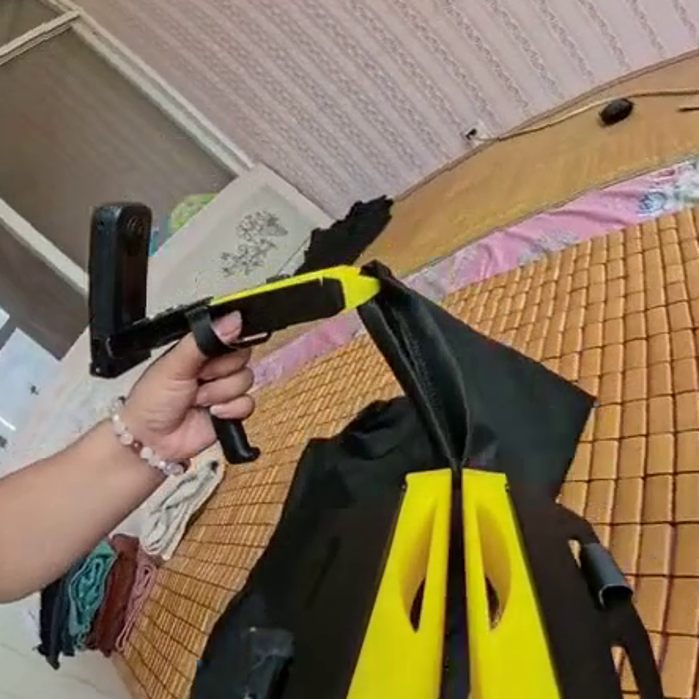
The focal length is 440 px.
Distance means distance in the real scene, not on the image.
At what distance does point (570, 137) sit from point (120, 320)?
3.622 ft

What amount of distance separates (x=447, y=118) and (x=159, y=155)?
55.99 inches

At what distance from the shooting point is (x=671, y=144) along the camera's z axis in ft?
2.062

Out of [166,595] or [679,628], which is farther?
[166,595]

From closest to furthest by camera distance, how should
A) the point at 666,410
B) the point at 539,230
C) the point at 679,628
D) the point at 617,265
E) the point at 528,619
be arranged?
the point at 528,619 → the point at 679,628 → the point at 666,410 → the point at 617,265 → the point at 539,230

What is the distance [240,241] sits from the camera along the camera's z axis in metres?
1.911

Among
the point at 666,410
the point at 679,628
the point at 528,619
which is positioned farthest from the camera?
the point at 666,410

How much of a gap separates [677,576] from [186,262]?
73.07 inches

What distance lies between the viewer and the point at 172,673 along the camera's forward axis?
60.5 centimetres

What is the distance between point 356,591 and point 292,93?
6.873ft

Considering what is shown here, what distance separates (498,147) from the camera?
1.379m

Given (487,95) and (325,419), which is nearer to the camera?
(325,419)

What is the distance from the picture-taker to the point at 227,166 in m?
2.138

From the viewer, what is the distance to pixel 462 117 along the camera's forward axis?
5.248ft

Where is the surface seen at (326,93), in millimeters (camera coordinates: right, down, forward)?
(-137, -1064, 1756)

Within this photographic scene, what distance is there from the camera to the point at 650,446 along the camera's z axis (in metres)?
0.286

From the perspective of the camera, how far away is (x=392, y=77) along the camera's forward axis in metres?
1.605

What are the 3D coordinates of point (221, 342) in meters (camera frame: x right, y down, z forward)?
(-0.079, -0.006, 0.274)

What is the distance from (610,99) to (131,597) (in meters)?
1.809

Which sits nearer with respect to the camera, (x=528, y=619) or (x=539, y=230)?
(x=528, y=619)

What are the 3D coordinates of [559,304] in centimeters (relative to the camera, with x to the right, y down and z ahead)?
(25.5, -6.6, 51.5)

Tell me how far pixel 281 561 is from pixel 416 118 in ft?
5.519

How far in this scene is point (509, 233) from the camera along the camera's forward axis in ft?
2.609
